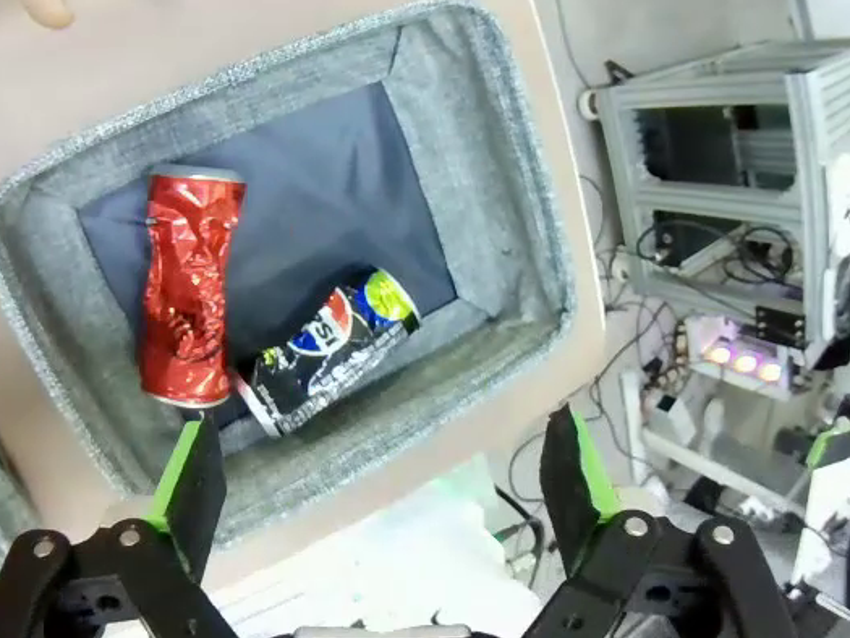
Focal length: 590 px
Need depth of the dark printed can at pixel (329, 350) from the camera. Report lengths in centimetres.
33.3 cm
width of the dark printed can at pixel (329, 350) (centimetres)?
4.7 cm
camera to the crushed red can at pixel (190, 308) distance pls
Report lengths in centimetres.
29.3 cm
